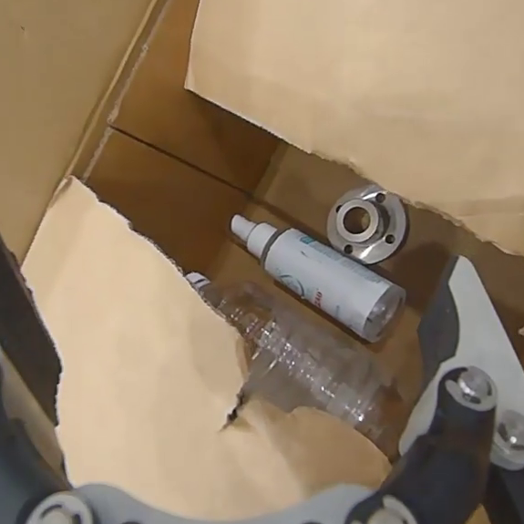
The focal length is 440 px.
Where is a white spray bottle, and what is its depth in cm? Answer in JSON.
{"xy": [315, 274], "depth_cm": 28.8}
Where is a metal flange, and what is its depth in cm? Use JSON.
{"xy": [364, 220], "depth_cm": 30.9}
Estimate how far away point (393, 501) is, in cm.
6.1
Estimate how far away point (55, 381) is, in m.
0.108
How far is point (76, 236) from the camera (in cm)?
23.4
